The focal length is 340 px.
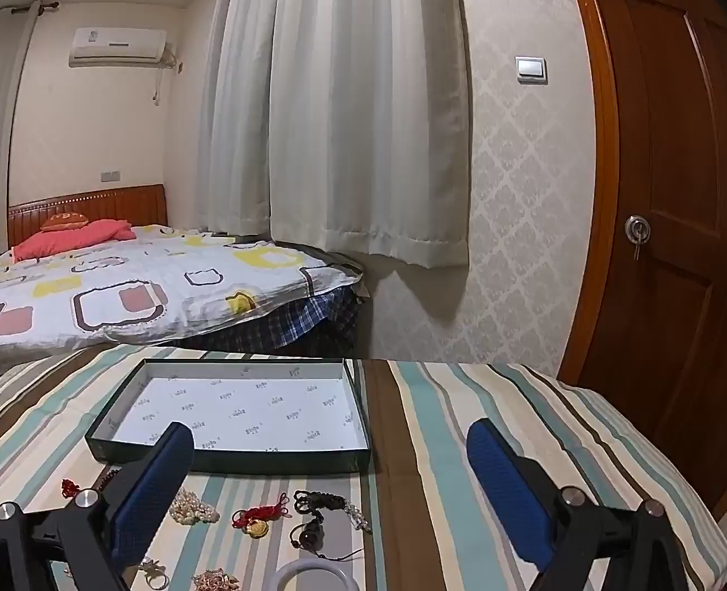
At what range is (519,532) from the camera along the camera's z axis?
2.62 inches

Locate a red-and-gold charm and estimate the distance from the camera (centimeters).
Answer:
(259, 520), 24.5 centimeters

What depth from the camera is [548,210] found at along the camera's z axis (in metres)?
0.770

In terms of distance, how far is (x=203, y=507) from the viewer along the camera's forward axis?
0.245 meters

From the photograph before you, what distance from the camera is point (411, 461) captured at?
0.353 m

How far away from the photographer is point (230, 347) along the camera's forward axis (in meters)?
0.891

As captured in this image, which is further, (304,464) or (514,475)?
(304,464)

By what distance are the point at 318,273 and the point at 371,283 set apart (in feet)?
0.661

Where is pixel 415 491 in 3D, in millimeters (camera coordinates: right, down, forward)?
(59, 200, 306)

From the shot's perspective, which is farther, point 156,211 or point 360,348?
point 156,211

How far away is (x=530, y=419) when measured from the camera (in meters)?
0.441

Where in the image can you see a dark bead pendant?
[314,534]

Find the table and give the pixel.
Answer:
(438, 469)

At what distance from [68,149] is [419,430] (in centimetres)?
293.9

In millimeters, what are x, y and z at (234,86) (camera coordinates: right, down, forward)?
(-602, -1069, 1376)

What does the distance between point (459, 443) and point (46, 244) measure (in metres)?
2.351

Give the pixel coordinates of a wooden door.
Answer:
(694, 230)

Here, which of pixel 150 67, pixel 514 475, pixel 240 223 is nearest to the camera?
pixel 514 475

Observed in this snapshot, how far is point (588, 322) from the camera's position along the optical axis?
2.381 ft

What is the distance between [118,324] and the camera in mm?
635

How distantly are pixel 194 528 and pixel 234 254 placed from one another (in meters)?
1.069
